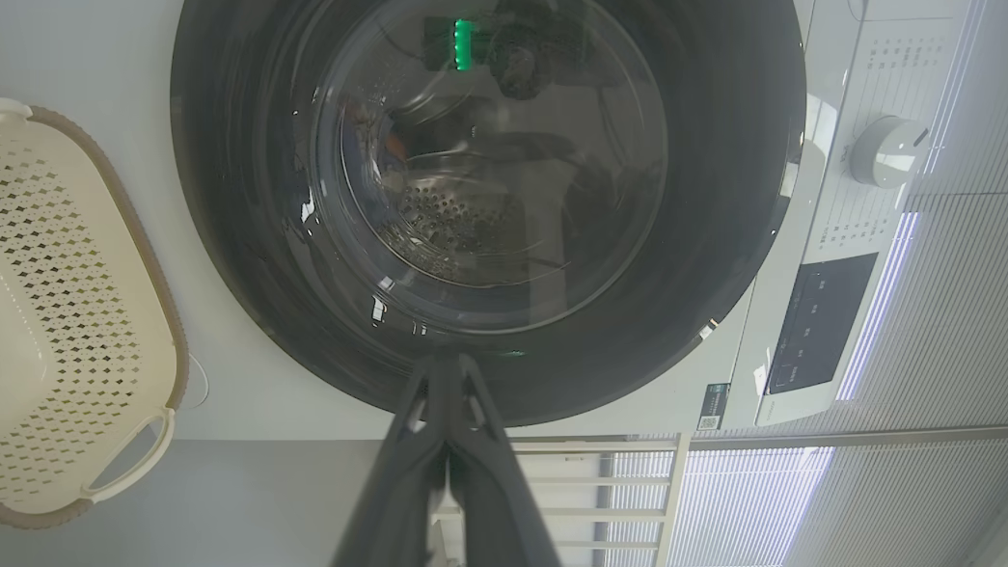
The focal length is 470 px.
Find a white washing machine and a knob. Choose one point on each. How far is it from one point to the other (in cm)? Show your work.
White washing machine: at (379, 103), depth ~ 39.1 cm
Knob: at (894, 142), depth ~ 36.3 cm
Offset in the image plane ~ 41.9 cm
Depth offset = 39.1 - 36.3 = 2.8 cm
Straight-line distance = sqrt(offset in the image plane**2 + depth offset**2) = sqrt(41.9**2 + 2.8**2) = 42.0 cm
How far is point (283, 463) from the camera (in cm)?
96.5
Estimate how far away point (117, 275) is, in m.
0.45
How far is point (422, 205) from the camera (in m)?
0.44
